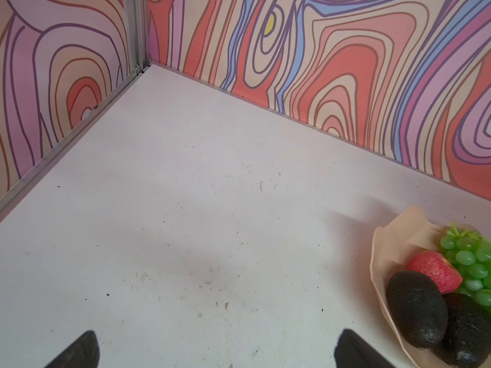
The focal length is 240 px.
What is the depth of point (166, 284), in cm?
30.2
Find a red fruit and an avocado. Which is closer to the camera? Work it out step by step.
Red fruit: pixel (428, 263), depth ~ 35.5 cm
Avocado: pixel (413, 294), depth ~ 31.2 cm
Comparison: 31.2 < 35.5
Closer: avocado
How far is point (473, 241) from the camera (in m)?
0.355
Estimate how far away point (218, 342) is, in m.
0.280
